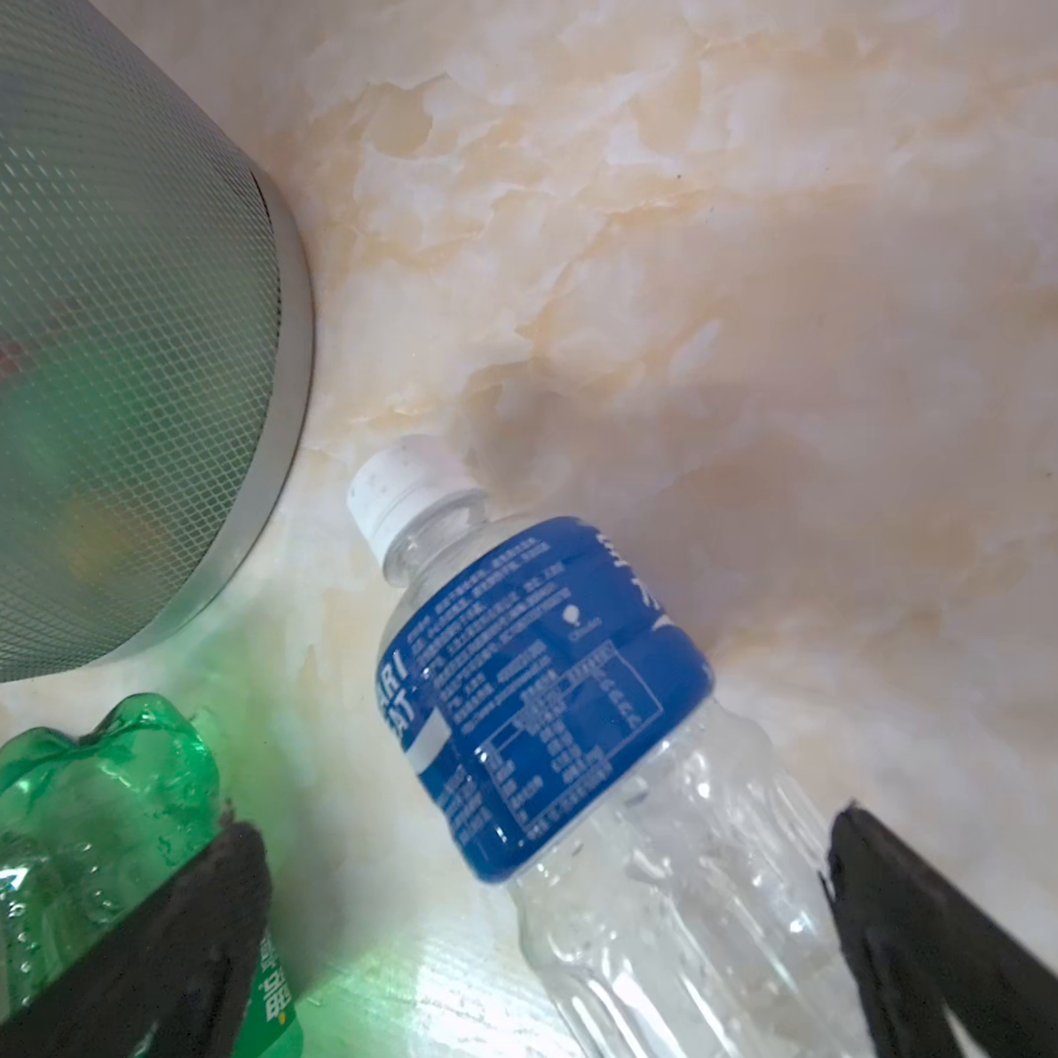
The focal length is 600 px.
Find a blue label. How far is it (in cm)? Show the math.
Position in the image: (538, 675)
Edges: (420, 778), (646, 588)
Span in pixels = √((646 − 420)² + (778 − 588)²) = 295 px
True span ≈ 5.6 cm
Depth = focal length × true span ÷ span in pixels = 600 × 5.6 ÷ 295 = 11.4 cm
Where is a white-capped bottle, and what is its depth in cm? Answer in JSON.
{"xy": [573, 719], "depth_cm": 10.8}
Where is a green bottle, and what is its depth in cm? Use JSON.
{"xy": [88, 815], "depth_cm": 16.2}
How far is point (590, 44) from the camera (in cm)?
19.2
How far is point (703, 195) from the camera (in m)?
0.172
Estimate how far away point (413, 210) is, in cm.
20.8
